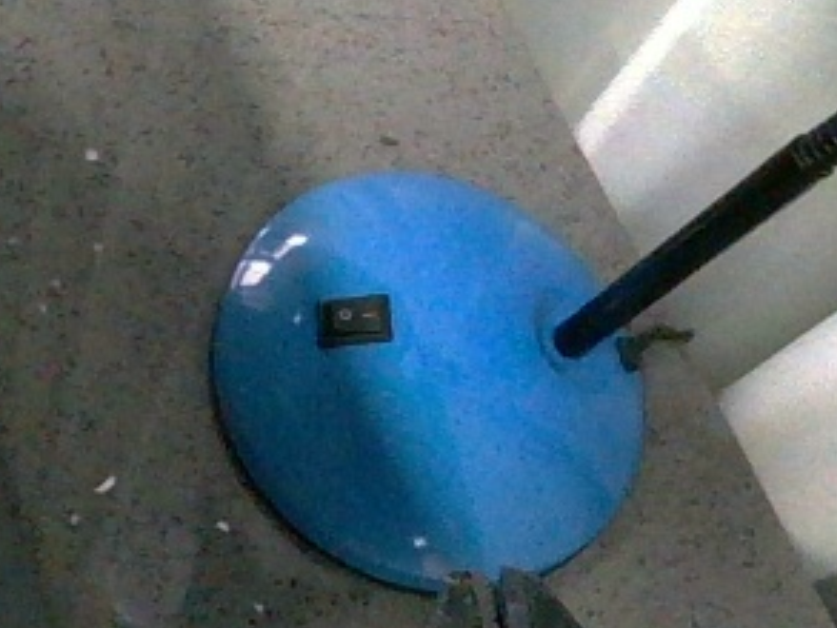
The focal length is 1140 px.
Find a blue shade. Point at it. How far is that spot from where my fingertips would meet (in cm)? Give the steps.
Where the fingertips would meet: at (459, 607), depth: about 10.0 cm
Blue shade: at (441, 452), depth: about 32.3 cm
Forward = object depth - fingertip depth = 32.3 - 10.0 = 22.3 cm
Right of the fingertips: about 1.2 cm
Down from the fingertips: about 0.6 cm
Straight-line distance = sqrt(forward^2 + right^2 + down^2) = sqrt(22.3^2 + 1.2^2 + 0.6^2) = 22.3 cm
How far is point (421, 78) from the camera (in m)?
0.42
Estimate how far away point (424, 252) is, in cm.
34.7
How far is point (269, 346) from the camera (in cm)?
32.6
